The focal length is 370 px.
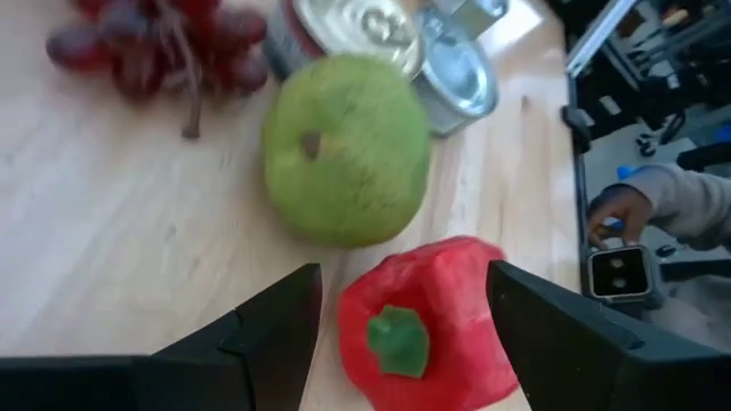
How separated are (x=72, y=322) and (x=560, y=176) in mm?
390

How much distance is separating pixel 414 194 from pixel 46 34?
0.529 ft

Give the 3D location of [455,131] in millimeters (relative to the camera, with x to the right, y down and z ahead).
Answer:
(62, -56, 266)

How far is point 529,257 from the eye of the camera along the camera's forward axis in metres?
0.291

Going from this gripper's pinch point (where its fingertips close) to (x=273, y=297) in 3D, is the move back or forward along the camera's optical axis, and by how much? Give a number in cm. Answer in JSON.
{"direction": "back", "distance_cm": 2.9}

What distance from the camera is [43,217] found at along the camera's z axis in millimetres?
130

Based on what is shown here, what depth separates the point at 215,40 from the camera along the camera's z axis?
0.492 feet

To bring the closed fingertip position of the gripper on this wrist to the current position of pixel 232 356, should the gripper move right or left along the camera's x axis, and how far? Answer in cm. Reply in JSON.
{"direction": "left", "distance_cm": 3.1}

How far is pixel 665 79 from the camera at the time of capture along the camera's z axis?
2.006 ft

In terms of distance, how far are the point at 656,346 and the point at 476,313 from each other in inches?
3.50

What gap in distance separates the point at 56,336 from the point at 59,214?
43 mm

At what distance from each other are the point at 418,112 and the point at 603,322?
4.19 inches

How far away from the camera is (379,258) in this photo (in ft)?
0.670

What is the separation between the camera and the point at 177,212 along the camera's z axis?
6.11 inches

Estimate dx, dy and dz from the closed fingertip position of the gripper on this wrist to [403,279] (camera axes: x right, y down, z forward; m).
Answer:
(0.004, 0.010, 0.043)

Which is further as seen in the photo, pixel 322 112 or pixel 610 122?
pixel 610 122

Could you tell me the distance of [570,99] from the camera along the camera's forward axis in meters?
0.460

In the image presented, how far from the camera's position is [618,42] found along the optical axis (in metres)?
0.604

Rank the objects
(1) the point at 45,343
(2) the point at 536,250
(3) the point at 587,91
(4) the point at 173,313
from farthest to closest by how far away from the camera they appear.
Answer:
(3) the point at 587,91
(2) the point at 536,250
(4) the point at 173,313
(1) the point at 45,343

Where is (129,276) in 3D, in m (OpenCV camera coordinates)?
(-0.090, 0.026, 0.139)

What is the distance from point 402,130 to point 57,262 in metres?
0.131

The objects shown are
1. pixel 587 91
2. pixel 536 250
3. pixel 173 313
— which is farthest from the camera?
pixel 587 91

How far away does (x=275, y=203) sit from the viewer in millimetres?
152

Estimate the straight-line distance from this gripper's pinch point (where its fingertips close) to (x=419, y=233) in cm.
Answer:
11.9

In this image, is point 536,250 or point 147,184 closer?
point 147,184

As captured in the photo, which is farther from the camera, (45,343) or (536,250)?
(536,250)

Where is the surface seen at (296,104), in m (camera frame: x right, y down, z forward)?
(-0.028, -0.041, 0.144)
